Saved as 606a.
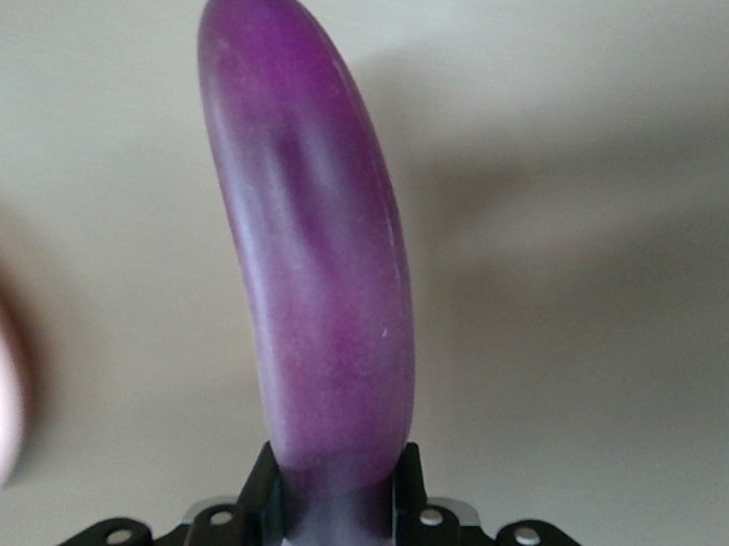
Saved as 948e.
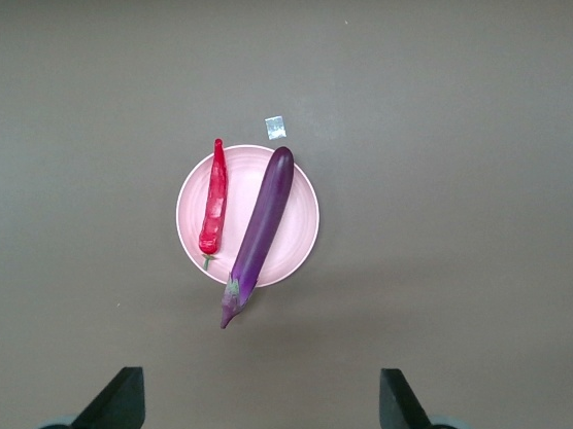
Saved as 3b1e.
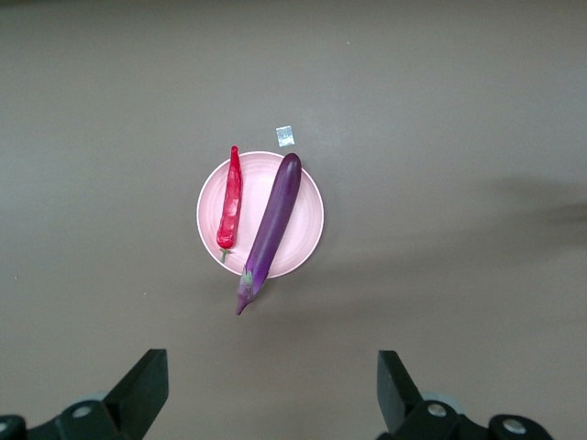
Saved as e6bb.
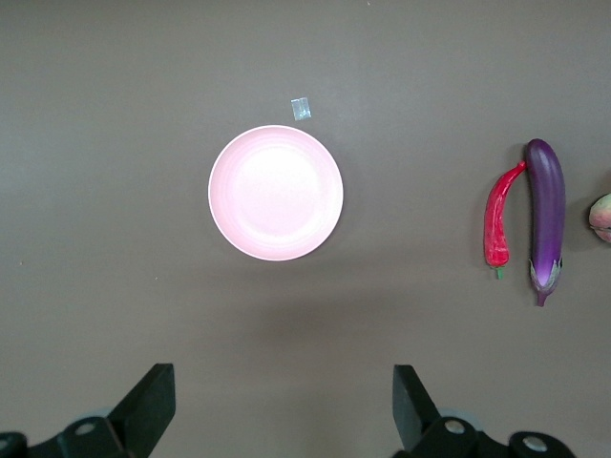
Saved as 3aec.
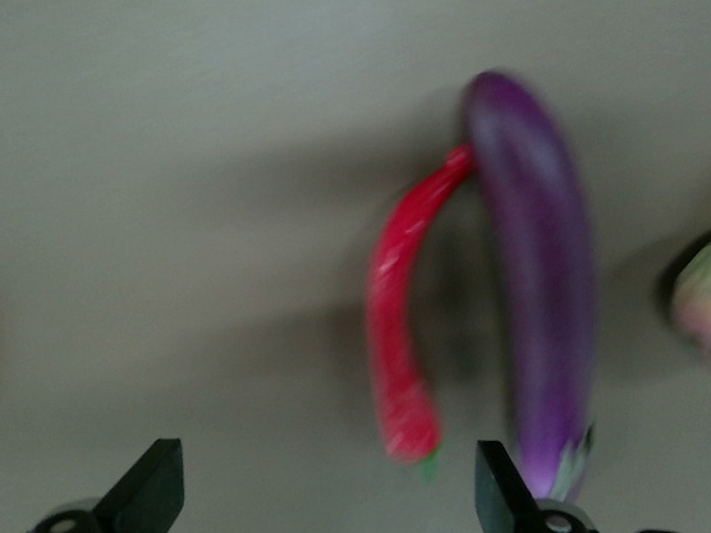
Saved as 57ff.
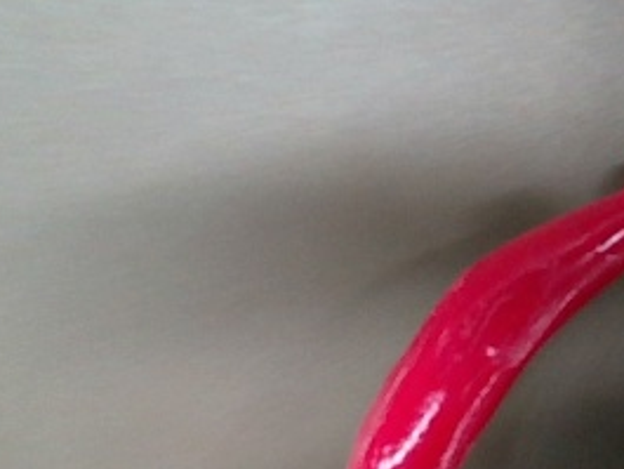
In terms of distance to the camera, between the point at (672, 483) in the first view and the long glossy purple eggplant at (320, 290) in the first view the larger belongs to the point at (672, 483) in the first view.
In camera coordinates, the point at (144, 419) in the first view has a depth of 29.7cm.
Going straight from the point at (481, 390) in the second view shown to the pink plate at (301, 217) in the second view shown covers 37.1cm.
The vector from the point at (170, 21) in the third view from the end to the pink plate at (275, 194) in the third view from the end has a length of 29.2cm.
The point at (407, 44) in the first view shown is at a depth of 21.6cm.
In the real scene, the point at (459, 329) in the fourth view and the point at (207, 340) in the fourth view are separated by 40.8cm, point to point.
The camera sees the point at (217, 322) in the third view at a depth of 59.5cm.
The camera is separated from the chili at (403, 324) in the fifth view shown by 24.0cm.
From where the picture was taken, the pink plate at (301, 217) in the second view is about 55.7cm away.
